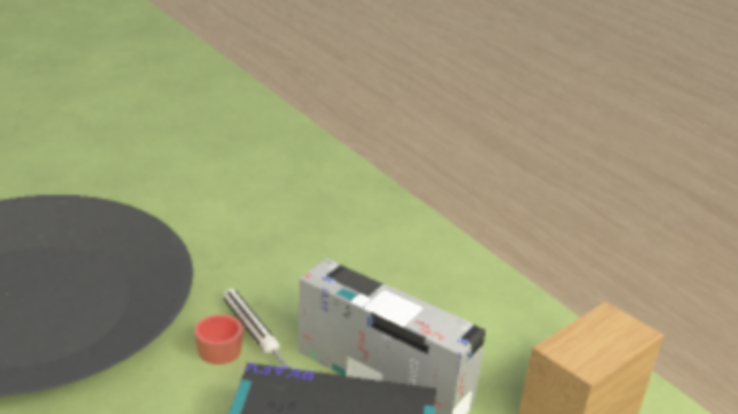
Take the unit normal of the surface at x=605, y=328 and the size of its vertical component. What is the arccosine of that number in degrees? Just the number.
0

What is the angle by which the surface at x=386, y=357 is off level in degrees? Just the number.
90

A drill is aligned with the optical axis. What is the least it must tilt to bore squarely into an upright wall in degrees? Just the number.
31

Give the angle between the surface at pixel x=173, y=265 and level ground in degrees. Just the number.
24

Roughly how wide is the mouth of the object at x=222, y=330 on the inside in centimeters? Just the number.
3

